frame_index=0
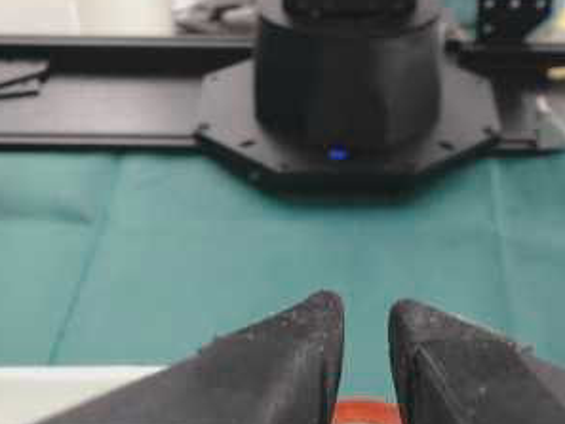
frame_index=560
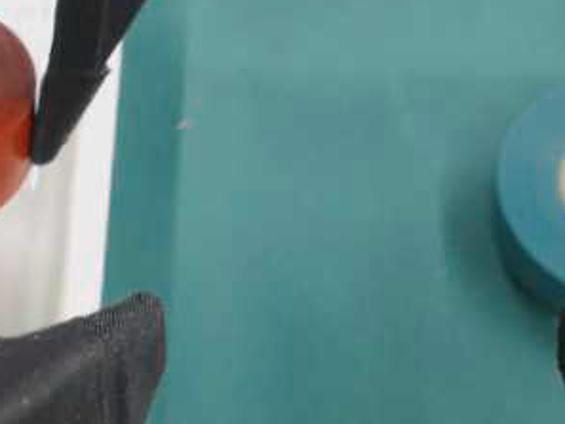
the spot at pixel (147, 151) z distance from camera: 35.3 centimetres
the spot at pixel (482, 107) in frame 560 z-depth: 36.1 centimetres
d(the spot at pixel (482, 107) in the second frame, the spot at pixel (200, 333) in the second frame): 10.9 centimetres
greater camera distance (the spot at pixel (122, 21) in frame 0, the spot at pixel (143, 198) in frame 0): the spot at pixel (122, 21) in frame 0
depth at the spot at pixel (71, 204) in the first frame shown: 75.9 centimetres
